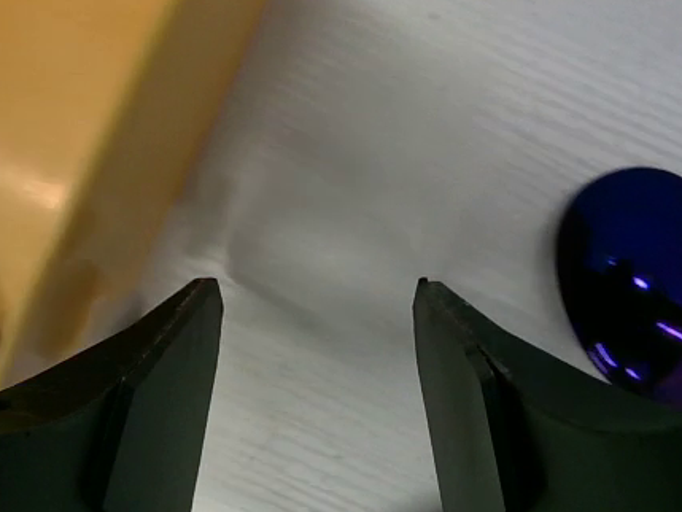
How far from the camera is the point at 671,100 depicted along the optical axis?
140 mm

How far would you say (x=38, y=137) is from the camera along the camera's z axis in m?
0.152

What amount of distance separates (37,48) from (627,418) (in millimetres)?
145

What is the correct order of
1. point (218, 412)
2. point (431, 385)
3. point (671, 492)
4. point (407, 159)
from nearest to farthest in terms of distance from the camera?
point (671, 492) → point (431, 385) → point (407, 159) → point (218, 412)

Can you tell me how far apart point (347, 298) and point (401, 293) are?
14 millimetres

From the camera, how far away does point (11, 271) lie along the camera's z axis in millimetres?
166

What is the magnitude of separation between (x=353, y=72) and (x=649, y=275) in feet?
0.272

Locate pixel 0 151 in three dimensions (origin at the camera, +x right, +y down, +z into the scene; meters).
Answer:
(-0.087, -0.027, 0.154)

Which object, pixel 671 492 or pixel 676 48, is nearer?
pixel 671 492

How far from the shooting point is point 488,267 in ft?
0.513

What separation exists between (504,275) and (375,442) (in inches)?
2.31

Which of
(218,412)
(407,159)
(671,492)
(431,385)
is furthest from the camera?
(218,412)

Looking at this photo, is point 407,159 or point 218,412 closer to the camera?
point 407,159

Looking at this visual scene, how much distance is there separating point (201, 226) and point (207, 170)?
0.015m

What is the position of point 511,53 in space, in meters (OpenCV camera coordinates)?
(0.038, -0.045, 0.138)

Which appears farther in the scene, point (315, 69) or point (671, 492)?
point (315, 69)

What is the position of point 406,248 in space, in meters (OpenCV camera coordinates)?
(0.016, -0.002, 0.156)

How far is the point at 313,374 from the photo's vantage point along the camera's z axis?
0.170m

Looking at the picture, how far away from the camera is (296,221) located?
0.156 m

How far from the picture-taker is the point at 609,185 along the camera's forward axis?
0.476 ft

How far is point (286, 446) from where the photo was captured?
179 millimetres

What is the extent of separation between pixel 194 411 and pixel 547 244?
9.0 cm

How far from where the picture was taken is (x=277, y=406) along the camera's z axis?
174mm
